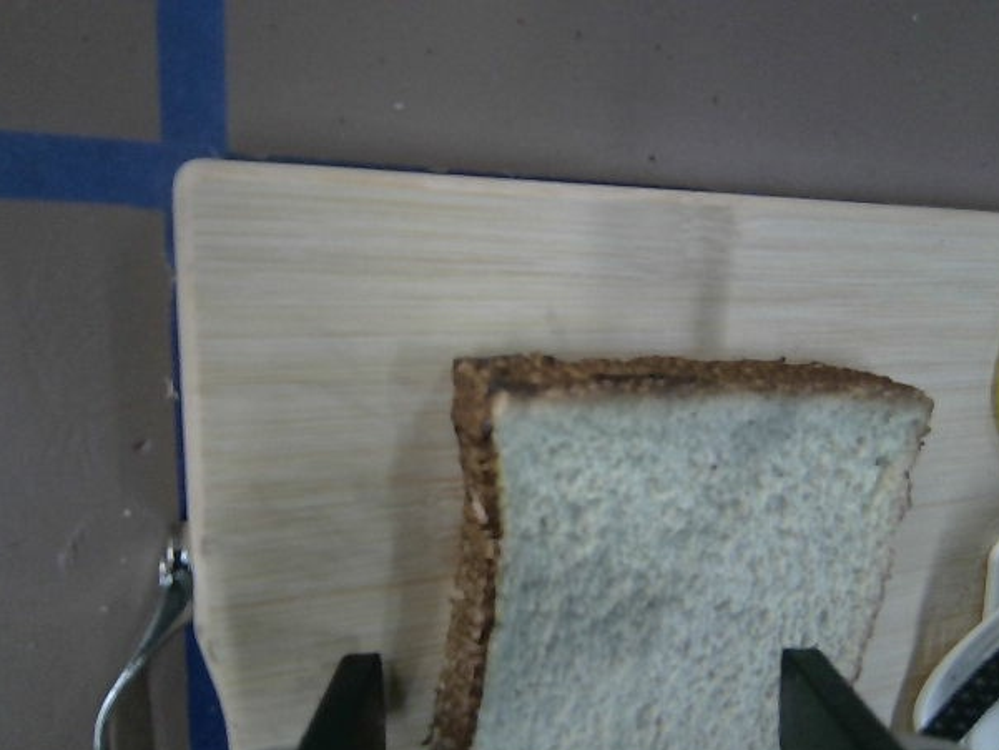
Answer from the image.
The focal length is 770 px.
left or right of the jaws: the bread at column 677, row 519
right
